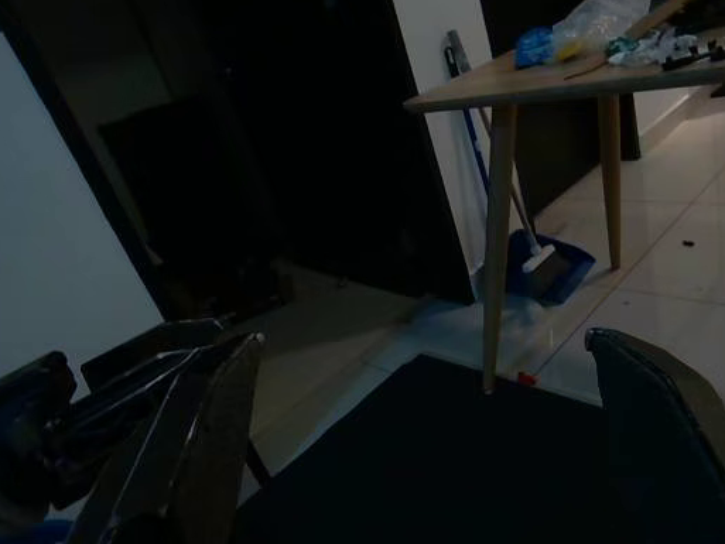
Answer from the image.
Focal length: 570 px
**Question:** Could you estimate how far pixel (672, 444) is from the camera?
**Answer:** 7.6 centimeters.

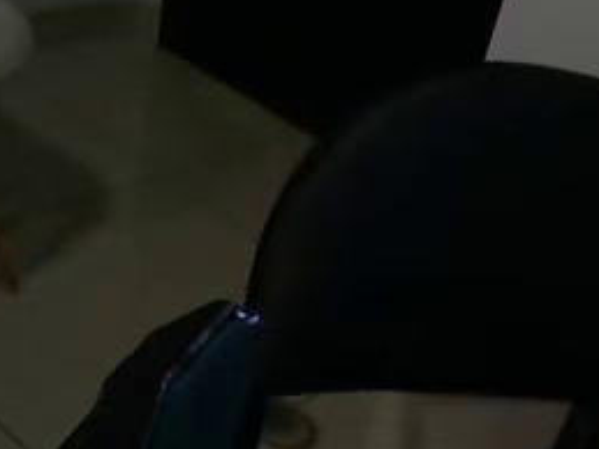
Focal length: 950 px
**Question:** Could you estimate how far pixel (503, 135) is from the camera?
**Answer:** 48.3 centimeters.

